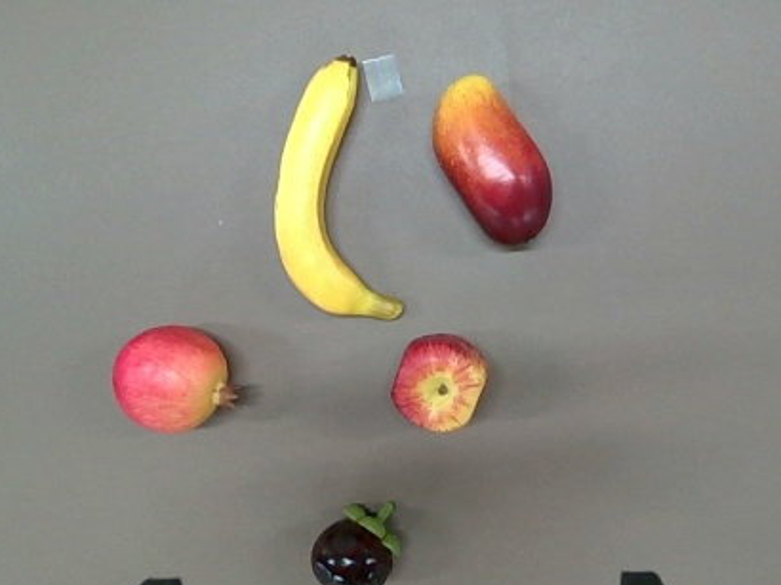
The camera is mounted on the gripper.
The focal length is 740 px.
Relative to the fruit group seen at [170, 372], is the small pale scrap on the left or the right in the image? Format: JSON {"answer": "right"}
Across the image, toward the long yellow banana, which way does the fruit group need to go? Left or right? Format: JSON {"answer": "right"}
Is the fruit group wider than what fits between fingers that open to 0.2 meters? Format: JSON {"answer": false}
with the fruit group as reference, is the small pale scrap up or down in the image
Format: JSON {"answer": "up"}
